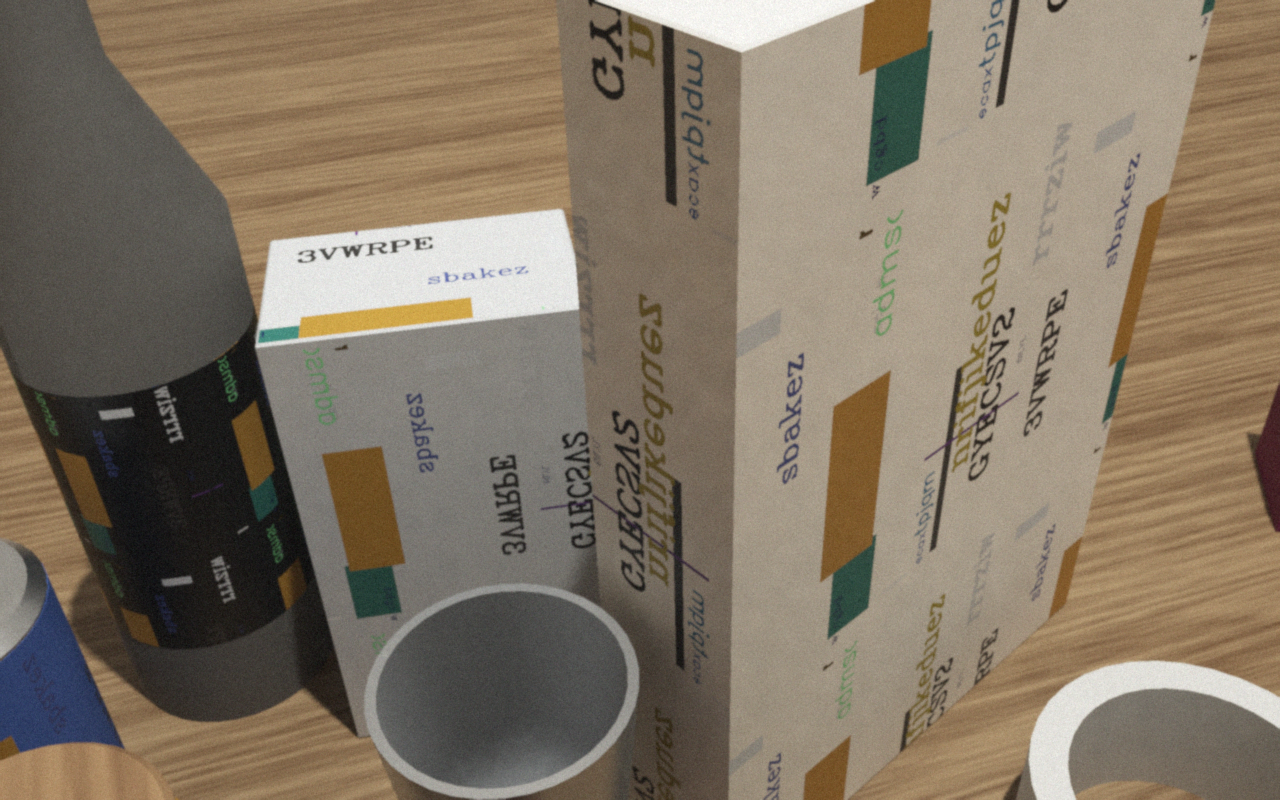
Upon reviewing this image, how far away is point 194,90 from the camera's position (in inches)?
37.14

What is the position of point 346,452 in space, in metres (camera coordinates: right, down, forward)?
(-0.088, 0.016, 0.371)

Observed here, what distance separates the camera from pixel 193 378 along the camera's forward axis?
375 mm

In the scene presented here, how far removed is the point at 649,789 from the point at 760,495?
14.6 centimetres

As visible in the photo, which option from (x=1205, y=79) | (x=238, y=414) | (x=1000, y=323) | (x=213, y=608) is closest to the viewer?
(x=1000, y=323)

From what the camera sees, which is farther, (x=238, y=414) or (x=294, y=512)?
(x=294, y=512)

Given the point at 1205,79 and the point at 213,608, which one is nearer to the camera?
the point at 213,608

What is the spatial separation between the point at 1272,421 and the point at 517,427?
1.161 feet

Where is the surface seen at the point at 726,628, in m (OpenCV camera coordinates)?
(0.022, 0.058, 0.314)

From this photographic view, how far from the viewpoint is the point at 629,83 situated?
0.25 meters

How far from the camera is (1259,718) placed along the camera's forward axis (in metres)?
0.38

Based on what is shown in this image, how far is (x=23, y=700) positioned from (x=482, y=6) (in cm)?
85.3

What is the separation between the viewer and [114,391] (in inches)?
14.37

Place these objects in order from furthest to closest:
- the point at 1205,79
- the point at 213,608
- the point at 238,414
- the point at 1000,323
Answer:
the point at 1205,79 → the point at 213,608 → the point at 238,414 → the point at 1000,323

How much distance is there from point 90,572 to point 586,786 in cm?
30.7

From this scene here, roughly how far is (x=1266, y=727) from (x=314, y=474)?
0.30m

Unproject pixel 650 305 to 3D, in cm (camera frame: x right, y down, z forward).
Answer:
(0.2, -2.1, 27.8)

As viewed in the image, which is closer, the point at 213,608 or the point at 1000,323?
the point at 1000,323

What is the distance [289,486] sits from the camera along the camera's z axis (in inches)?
17.01

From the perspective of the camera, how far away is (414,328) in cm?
34.9

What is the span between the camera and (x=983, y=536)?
1.309 feet

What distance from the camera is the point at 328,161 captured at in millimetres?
835

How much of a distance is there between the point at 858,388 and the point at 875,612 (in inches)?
3.71
